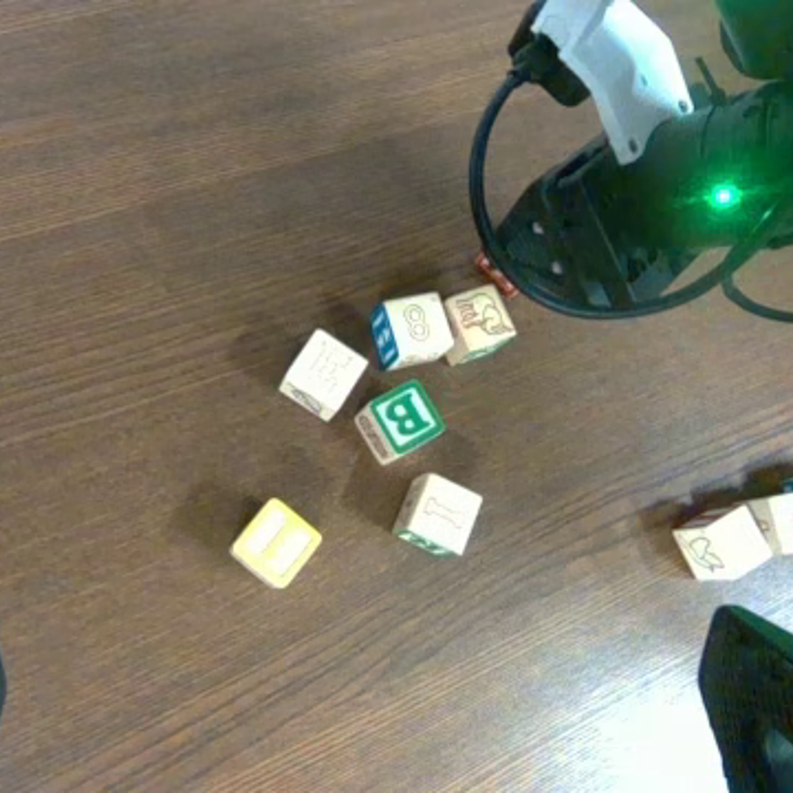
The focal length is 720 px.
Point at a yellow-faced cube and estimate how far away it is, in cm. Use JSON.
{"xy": [278, 540], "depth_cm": 32.2}
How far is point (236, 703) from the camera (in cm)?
32.9
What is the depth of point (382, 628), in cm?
35.2
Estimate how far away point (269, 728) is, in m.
0.329
